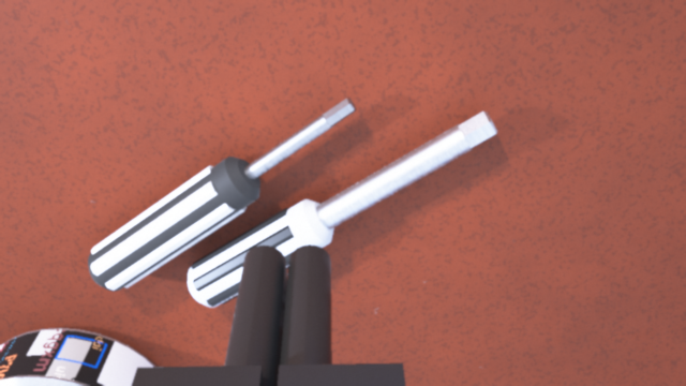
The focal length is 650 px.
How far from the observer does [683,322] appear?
0.270m

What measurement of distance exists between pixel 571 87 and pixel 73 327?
220mm

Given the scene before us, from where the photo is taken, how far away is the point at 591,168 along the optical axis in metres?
0.233

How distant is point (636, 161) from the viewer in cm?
23.1

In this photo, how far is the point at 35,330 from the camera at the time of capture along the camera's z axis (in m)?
0.270

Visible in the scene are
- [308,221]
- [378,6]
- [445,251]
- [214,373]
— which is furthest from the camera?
[445,251]

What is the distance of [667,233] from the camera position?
0.810 feet

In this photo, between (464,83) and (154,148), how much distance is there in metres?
0.111

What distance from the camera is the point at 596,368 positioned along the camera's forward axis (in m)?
0.284

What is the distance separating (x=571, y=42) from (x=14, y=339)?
0.246 meters

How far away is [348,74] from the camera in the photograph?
0.215m

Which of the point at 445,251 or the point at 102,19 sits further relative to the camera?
the point at 445,251

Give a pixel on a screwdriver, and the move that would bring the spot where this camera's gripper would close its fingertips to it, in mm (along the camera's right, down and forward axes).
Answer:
(319,219), offset (3, -11, 88)

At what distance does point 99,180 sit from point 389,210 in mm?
108

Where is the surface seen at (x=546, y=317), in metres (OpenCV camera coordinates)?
(0.085, 0.052, 0.269)

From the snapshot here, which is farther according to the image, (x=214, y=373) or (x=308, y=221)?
(x=308, y=221)

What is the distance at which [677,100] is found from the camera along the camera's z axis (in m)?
0.219

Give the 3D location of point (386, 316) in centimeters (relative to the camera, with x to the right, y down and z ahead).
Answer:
(1.8, 5.2, 27.0)
